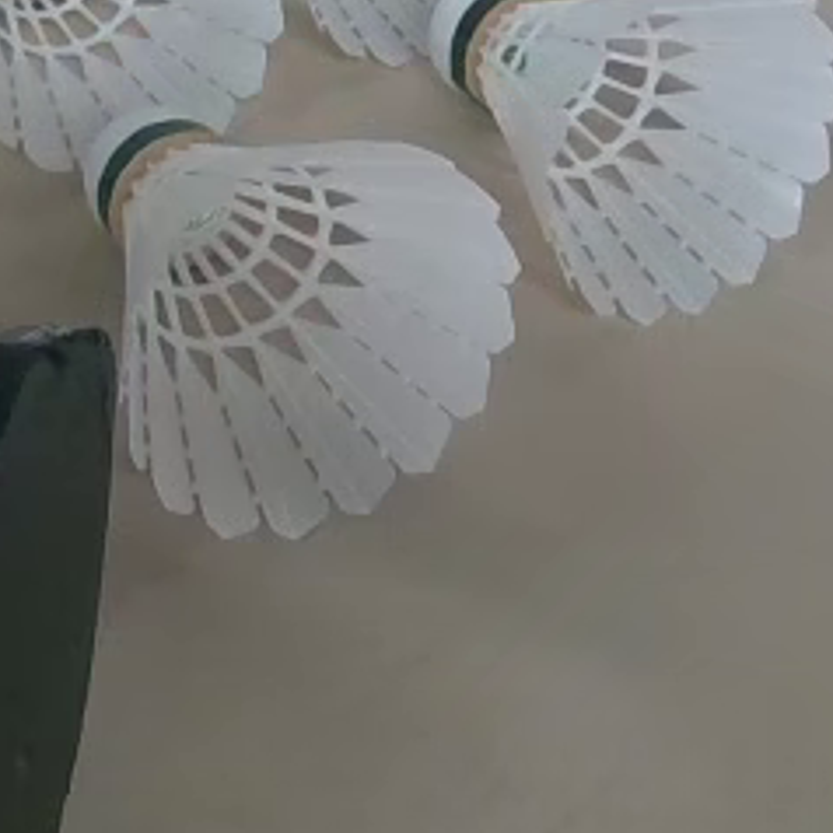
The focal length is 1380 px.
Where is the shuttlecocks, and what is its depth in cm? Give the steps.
Pixel: (309, 316)
Edges: (318, 145), (318, 523)
Size in the image = 523 - 145 = 378 px
Actual size ~ 5.6 cm
Depth = focal length * actual size / size in the image = 1380 * 5.6 / 378 = 20.4 cm
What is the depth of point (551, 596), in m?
0.187
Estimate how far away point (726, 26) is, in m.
0.231
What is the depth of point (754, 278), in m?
0.227
